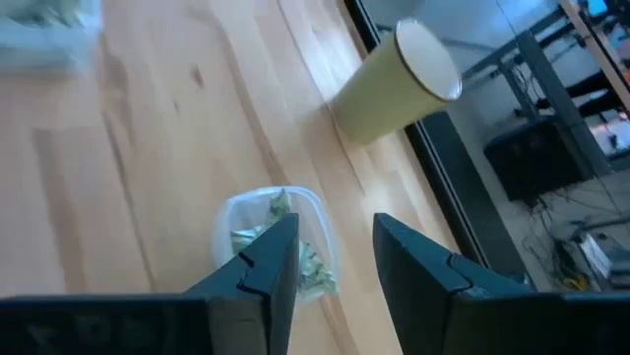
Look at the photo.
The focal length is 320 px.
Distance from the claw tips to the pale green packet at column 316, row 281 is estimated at 0.124 m.
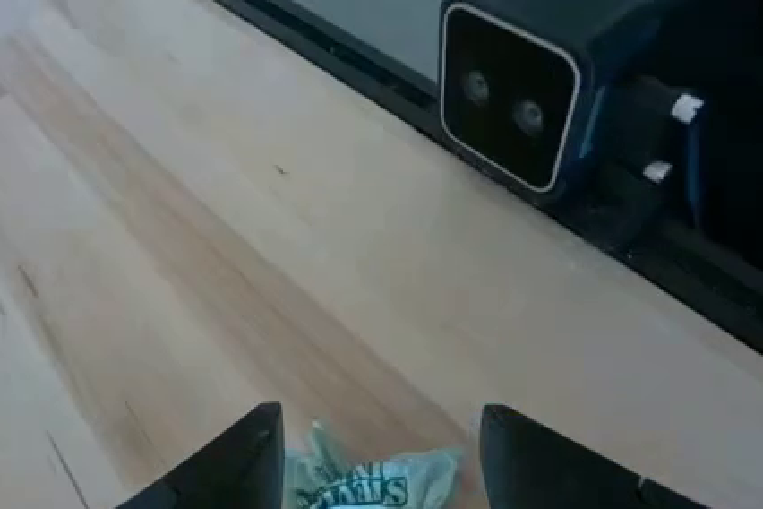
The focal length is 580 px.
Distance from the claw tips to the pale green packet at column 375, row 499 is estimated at 0.034 m.
